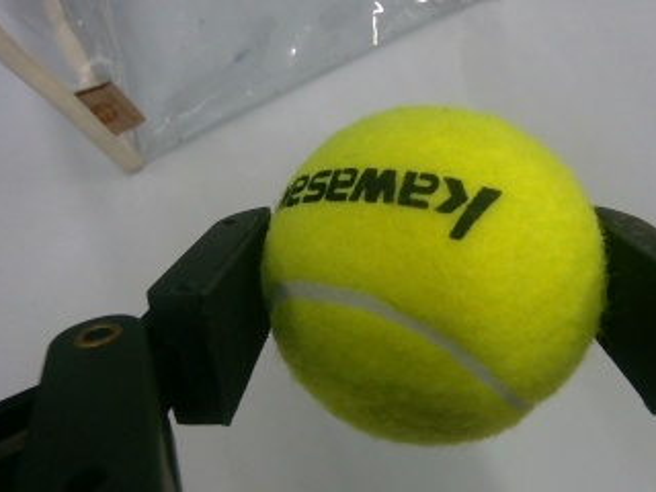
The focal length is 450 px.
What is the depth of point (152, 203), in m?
0.258
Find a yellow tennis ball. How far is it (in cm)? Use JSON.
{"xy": [433, 267], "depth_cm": 6.6}
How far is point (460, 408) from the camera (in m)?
0.070
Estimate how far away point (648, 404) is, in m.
0.078
